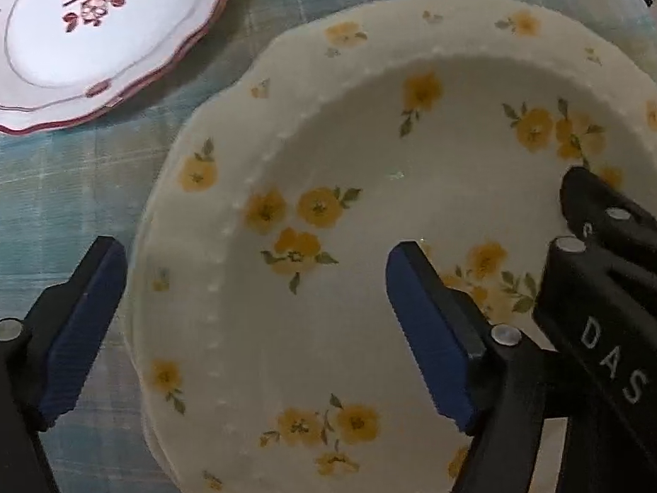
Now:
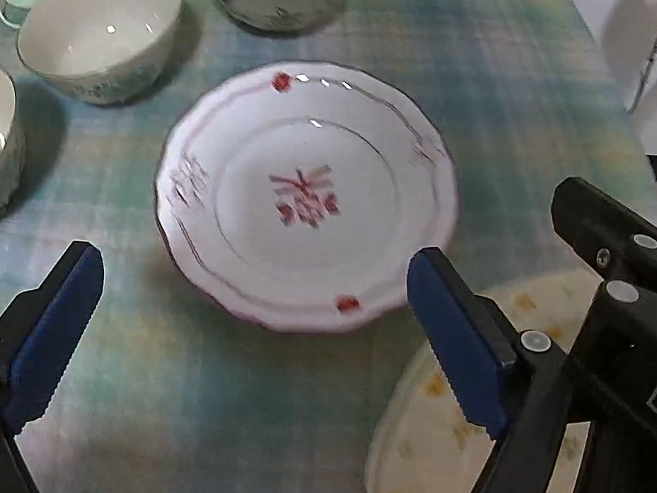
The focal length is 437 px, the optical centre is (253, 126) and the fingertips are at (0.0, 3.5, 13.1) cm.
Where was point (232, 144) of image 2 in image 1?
out of view
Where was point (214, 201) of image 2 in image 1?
[5, 31]
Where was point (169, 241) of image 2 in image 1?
out of view
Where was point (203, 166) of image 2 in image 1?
out of view
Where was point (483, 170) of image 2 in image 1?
out of view
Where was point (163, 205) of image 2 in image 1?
out of view
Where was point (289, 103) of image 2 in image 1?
out of view
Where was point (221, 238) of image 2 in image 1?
[4, 62]
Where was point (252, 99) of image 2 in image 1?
out of view
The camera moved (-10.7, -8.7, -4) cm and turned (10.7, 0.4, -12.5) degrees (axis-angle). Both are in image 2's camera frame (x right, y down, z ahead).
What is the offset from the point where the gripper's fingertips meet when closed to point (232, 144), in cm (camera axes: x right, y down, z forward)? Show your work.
Same point in image 1: out of view, so can't triangulate
Estimated depth ≈ 28.0 cm
Right of the camera = (x - centre x) × depth / focal length = (232 - 253) × 28.0 / 437 = -1.3 cm
Down from the camera = (y - centre y) × depth / focal length = (144 - 126) × 28.0 / 437 = 1.2 cm
Offset = (right, down, depth) - fingertips = (-1.3, 1.2, 28.0) - (0.0, 3.5, 13.1) = (-1.3, -2.3, 14.9) cm
Would closing now pinch that exact spot? no
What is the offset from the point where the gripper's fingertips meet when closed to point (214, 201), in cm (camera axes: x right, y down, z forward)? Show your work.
Same point in image 1: (5, 31)
Lens distortion: too large to triangulate
Estimated depth ≈ 26.1 cm
Right of the camera = (x - centre x) × depth / focal length = (214 - 253) × 26.1 / 437 = -2.3 cm
Down from the camera = (y - centre y) × depth / focal length = (201 - 126) × 26.1 / 437 = 4.5 cm
Offset = (right, down, depth) - fingertips = (-2.3, 4.5, 26.1) - (0.0, 3.5, 13.1) = (-2.3, 1.0, 13.0) cm
Would closing now pinch that exact spot? no
